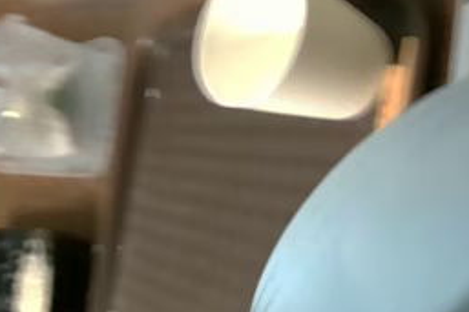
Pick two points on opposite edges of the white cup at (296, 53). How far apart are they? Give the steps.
Physical size ≈ 10.2 cm
Edges: (203, 7), (375, 93)
Size in the image = √((375 - 203)² + (93 - 7)²) = 192 px
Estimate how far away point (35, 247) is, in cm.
66.4
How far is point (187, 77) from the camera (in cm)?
48.0
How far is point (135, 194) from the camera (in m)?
0.515
